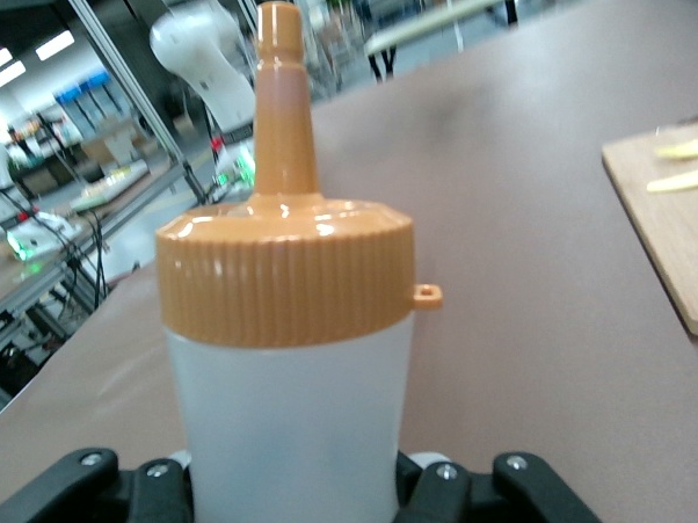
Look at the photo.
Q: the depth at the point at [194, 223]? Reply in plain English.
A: Roughly 8.4 cm.
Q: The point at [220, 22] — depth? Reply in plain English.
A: I'd estimate 98.1 cm.
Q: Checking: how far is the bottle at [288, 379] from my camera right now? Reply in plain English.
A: Around 8.2 cm.
